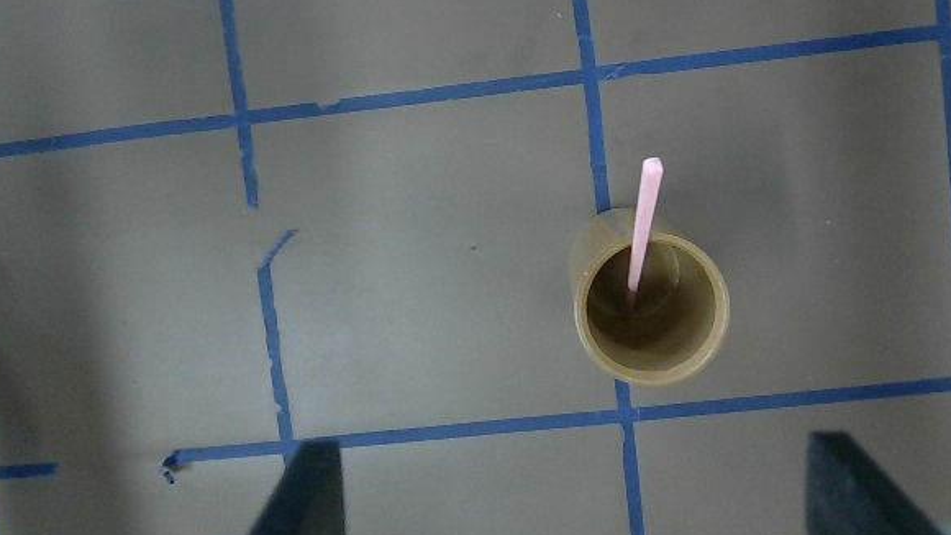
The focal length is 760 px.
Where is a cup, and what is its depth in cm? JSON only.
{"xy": [658, 342], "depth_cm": 46.0}
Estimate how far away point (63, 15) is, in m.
0.539
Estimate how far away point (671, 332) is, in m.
0.466
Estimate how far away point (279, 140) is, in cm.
53.7
